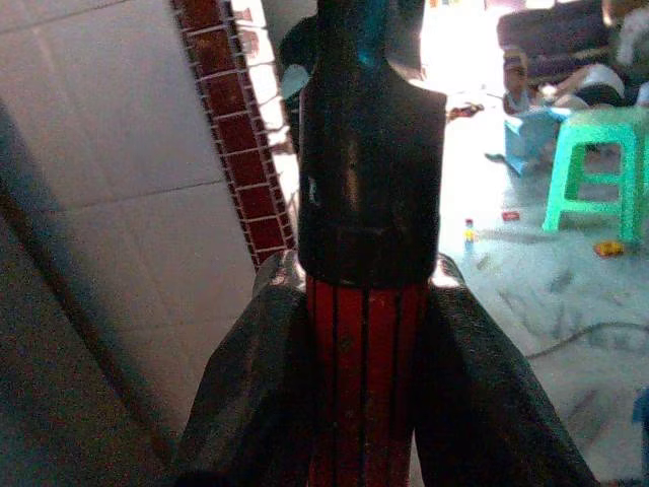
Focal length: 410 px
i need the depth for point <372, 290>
62 mm
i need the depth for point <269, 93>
566 mm
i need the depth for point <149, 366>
778 mm
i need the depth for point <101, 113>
548 mm
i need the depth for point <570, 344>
1100 mm
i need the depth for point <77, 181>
603 mm
